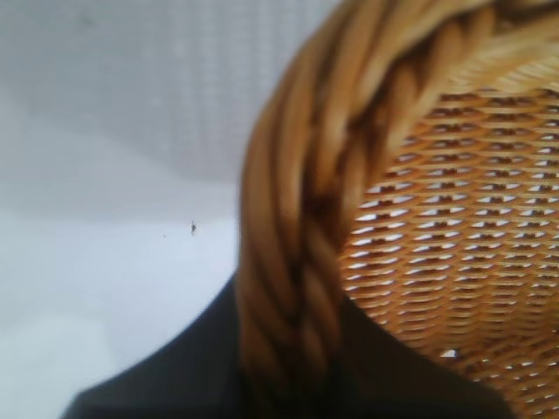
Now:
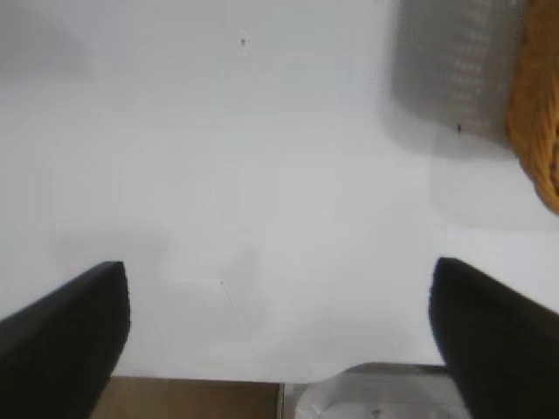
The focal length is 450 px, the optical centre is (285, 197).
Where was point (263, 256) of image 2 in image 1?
out of view
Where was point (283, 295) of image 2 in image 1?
out of view
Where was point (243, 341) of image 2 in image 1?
out of view
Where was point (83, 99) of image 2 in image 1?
out of view
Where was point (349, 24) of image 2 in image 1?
[9, 108]
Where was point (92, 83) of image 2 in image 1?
out of view
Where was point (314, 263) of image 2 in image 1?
out of view
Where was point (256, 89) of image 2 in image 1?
out of view
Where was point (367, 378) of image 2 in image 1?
out of view
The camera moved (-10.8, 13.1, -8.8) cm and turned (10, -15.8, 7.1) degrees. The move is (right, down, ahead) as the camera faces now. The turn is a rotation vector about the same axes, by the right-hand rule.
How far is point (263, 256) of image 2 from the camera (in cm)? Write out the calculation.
In image 1: out of view, so can't triangulate
Depth ~ 34.2 cm
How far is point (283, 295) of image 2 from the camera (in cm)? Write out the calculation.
In image 1: out of view, so can't triangulate
Depth ~ 34.9 cm
